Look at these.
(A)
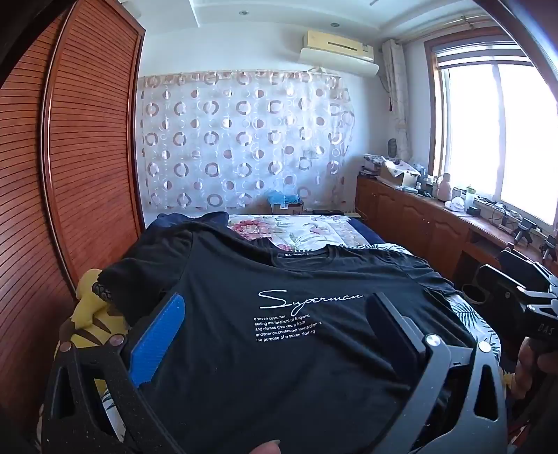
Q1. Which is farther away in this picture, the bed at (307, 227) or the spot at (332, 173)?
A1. The spot at (332, 173) is the farther one.

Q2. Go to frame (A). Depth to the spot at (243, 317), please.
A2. Close to 0.30 meters.

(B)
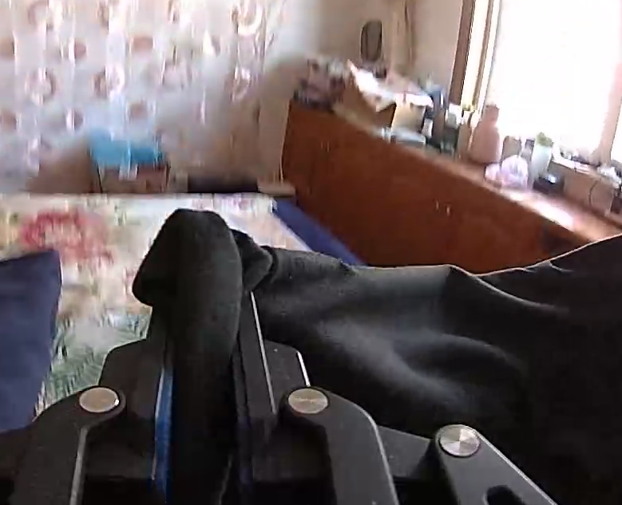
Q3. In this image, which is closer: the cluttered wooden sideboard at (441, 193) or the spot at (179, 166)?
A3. It looks like the cluttered wooden sideboard at (441, 193) is nearer.

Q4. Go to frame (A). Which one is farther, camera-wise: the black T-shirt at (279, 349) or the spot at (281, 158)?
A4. The spot at (281, 158) is deeper.

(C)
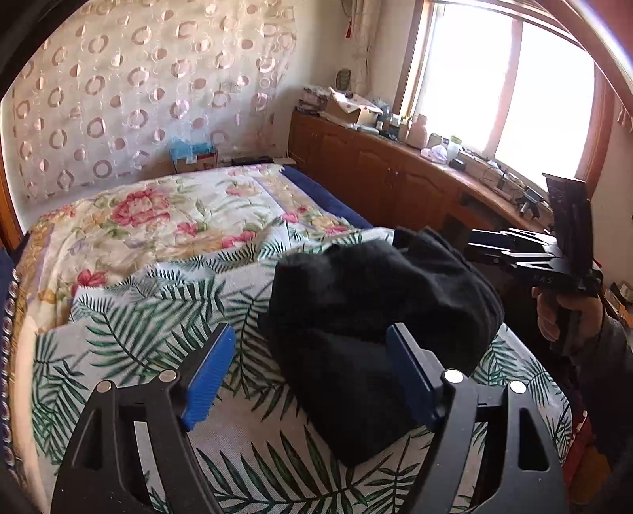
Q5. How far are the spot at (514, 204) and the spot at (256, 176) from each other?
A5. It comes to 1.39 meters.

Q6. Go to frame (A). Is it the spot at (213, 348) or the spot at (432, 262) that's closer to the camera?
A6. The spot at (213, 348) is closer to the camera.

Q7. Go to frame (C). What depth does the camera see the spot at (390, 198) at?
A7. It's 1.34 meters away.

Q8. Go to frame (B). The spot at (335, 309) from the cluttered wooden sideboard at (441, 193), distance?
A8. Roughly 1.70 meters.

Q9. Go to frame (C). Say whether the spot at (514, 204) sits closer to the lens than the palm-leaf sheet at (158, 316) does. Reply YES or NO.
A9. NO

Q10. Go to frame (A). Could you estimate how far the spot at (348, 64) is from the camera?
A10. It's 1.65 meters away.

